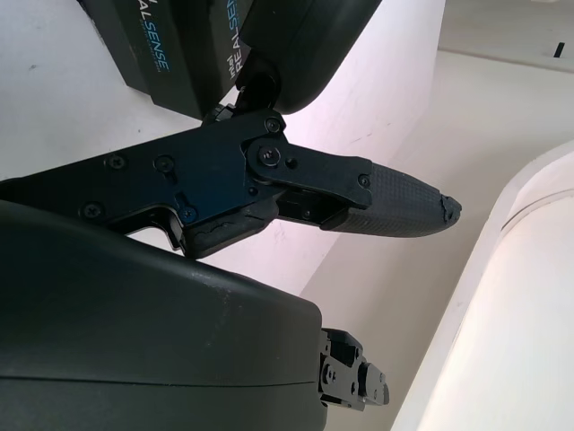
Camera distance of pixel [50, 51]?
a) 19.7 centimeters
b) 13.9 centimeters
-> a
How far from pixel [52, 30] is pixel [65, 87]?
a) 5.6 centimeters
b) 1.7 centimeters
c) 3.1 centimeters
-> c
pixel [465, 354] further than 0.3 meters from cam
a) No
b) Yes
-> b
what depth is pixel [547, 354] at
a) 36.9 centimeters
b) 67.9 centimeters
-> b
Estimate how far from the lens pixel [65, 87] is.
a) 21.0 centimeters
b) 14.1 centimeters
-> a
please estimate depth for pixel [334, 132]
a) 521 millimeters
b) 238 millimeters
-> a
